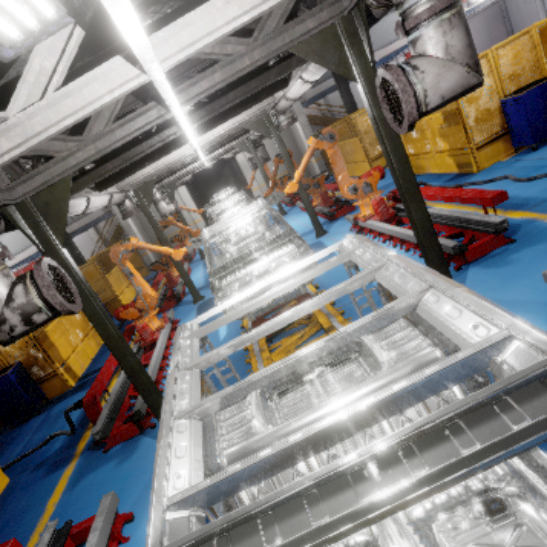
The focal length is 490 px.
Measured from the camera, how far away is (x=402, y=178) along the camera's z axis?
19.2ft

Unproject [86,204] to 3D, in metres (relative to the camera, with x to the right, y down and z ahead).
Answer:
(-3.28, -1.11, 8.86)

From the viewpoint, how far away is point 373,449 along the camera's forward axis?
1.28 m

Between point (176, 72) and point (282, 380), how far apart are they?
5.19 m

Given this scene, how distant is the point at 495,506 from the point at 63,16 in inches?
152

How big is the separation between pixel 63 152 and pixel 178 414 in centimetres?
420

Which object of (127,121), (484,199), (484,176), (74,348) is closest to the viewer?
(127,121)

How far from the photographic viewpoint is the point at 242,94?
7501mm

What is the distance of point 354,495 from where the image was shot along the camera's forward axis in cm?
122

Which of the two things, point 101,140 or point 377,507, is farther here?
point 101,140

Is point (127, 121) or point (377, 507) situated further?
point (127, 121)

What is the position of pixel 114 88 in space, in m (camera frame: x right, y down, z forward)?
(-1.08, -1.20, 3.56)

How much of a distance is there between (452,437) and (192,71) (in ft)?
23.1

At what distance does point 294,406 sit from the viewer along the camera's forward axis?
359 cm

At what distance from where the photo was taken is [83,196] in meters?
8.41

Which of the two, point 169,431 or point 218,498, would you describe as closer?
point 218,498

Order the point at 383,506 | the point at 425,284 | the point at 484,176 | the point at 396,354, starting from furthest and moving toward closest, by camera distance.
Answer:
the point at 484,176 > the point at 396,354 > the point at 425,284 > the point at 383,506

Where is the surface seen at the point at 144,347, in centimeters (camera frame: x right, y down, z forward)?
(-288, 172, 1078)

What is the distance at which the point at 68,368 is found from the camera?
12.2 meters

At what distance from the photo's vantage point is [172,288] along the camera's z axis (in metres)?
17.6

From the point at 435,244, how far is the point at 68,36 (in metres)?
4.30

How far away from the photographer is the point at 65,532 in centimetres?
471

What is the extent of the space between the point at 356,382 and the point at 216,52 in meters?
3.78
